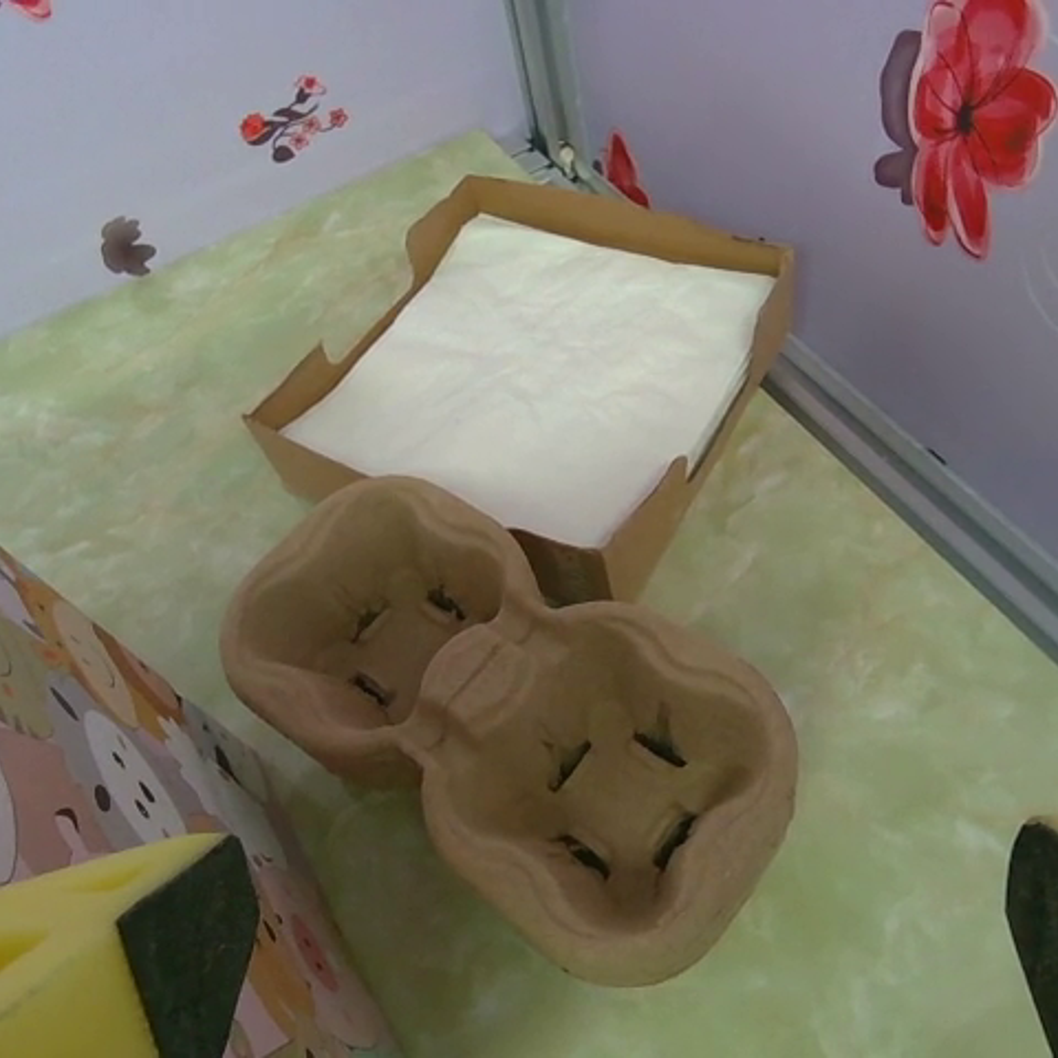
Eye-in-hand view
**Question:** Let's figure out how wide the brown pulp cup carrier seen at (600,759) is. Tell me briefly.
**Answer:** I'd put it at 9.3cm.

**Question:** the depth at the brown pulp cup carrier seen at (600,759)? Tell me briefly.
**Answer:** Around 31.1cm.

